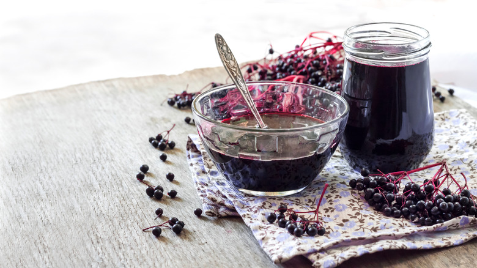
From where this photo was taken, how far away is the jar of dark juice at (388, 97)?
586 millimetres.

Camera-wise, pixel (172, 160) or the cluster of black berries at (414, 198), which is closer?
The cluster of black berries at (414, 198).

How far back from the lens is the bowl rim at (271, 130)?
547 millimetres.

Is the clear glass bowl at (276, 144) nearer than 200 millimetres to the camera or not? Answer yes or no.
No.

